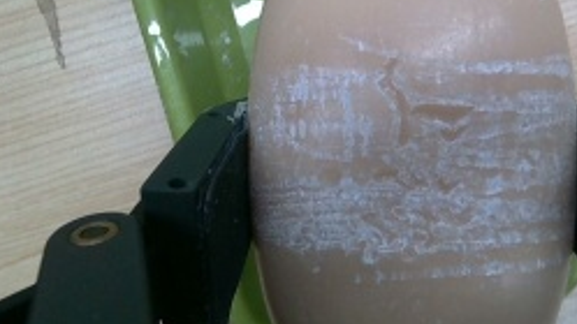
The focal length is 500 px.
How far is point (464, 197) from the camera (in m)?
0.07
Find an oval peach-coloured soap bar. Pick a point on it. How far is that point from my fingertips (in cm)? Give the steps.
Where the fingertips would meet: at (400, 158), depth ~ 11.2 cm
Oval peach-coloured soap bar: at (413, 100), depth ~ 7.2 cm
Ahead = object depth - fingertip depth = 7.2 - 11.2 = -4.0 cm
Right of the fingertips ~ -0.2 cm
Down from the fingertips ~ -1.1 cm
Total distance = sqrt(ahead**2 + right**2 + down**2) = sqrt((-4.0)**2 + (-0.2)**2 + (-1.1)**2) = 4.2 cm
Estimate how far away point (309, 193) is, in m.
0.08
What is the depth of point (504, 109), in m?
0.07
